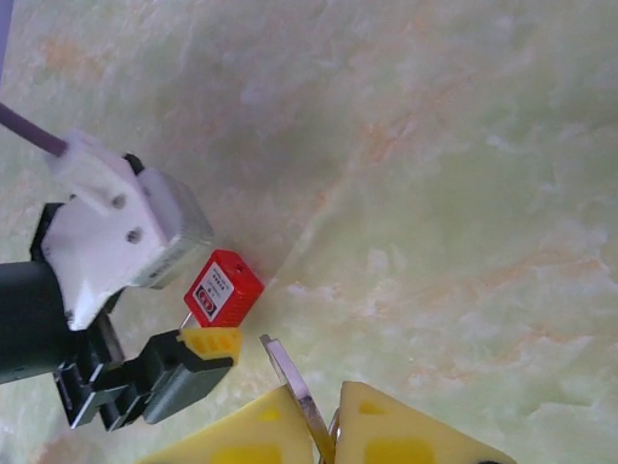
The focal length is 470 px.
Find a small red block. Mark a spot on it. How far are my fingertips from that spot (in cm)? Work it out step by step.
Where the fingertips would meet: pixel (321, 413), depth: about 9.3 cm
Small red block: pixel (227, 288), depth: about 30.0 cm
Forward = object depth - fingertip depth = 30.0 - 9.3 = 20.7 cm
Right of the fingertips: about -5.6 cm
Down from the fingertips: about 0.2 cm
Straight-line distance = sqrt(forward^2 + right^2 + down^2) = sqrt(20.7^2 + (-5.6)^2 + 0.2^2) = 21.4 cm
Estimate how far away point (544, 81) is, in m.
0.227
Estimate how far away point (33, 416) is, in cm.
45.7
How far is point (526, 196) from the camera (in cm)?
22.4
